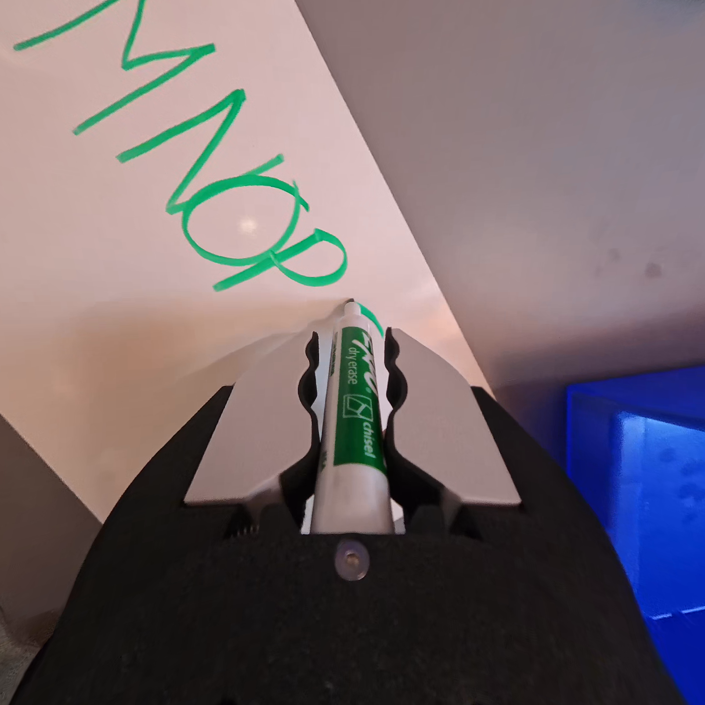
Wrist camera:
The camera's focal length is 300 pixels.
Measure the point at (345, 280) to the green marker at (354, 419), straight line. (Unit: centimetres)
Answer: 9.6 centimetres
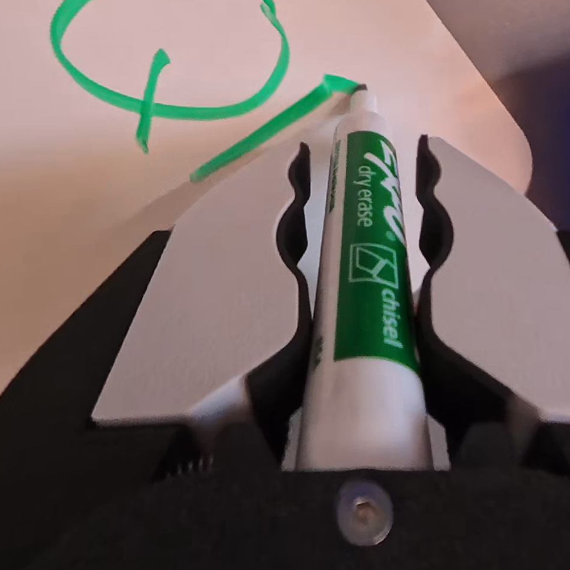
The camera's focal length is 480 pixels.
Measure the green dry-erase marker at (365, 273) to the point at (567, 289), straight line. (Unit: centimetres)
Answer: 3.4 centimetres
